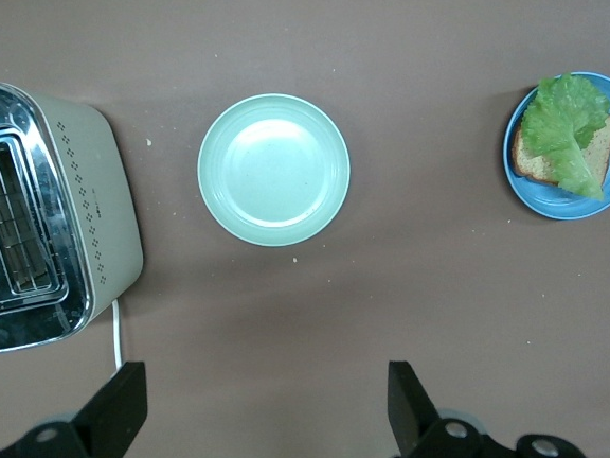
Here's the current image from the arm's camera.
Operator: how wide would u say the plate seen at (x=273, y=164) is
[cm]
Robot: Maybe 19.9 centimeters.
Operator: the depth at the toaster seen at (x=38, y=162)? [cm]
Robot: Around 36.8 centimeters.
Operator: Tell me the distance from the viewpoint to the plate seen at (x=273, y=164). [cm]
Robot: Close to 55.3 centimeters.
